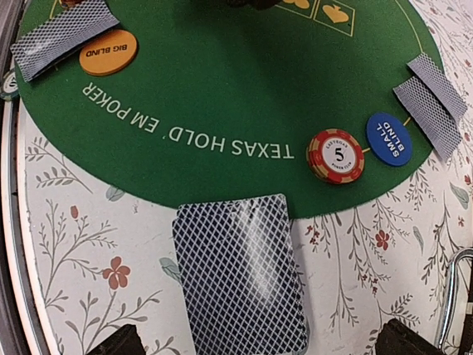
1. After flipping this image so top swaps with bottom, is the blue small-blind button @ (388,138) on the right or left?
right
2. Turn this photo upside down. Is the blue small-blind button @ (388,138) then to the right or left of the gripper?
left
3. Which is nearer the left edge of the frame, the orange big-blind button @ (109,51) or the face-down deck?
the orange big-blind button
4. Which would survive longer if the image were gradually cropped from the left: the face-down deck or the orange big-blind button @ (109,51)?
the face-down deck
